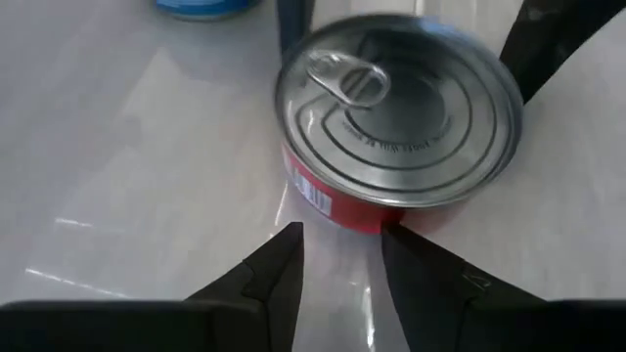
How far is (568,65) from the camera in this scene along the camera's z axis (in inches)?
6.53

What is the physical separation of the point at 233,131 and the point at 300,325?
8.8 cm

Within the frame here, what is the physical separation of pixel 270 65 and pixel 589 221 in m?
0.159

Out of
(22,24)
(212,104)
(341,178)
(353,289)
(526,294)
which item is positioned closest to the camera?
(526,294)

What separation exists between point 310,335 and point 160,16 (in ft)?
0.623

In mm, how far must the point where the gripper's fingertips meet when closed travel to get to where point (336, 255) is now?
14

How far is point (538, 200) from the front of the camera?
0.130 m

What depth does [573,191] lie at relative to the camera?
0.132 m

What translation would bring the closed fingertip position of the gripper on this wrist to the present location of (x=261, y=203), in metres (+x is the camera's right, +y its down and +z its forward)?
(-0.032, -0.009, 0.020)

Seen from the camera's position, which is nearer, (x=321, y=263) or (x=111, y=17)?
(x=321, y=263)

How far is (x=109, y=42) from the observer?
0.570 feet

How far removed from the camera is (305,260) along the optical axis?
4.69 inches

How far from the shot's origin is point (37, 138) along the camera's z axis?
0.473 ft

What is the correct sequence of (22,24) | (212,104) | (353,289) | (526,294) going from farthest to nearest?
(22,24) → (212,104) → (353,289) → (526,294)

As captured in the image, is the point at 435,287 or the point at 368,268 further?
the point at 368,268

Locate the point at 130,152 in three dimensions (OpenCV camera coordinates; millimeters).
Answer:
(-83, -12, 141)

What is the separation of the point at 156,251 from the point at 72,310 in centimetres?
9.3

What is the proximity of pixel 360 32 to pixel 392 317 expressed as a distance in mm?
102

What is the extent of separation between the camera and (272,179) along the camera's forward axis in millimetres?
134

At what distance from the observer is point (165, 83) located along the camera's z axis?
0.160 m

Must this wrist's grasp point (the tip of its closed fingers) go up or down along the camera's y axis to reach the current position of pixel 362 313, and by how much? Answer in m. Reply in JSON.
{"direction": "down", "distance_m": 0.028}

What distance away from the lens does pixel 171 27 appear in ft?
0.589

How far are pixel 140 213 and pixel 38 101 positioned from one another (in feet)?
0.290

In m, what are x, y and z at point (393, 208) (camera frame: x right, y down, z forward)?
(0.022, 0.008, 0.089)

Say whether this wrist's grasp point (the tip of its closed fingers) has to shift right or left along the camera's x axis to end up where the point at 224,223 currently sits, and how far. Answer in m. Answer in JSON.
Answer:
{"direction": "left", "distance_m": 0.046}

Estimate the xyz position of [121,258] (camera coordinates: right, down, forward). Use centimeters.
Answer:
(-7.3, 3.0, 11.9)

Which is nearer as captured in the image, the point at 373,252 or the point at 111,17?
the point at 373,252
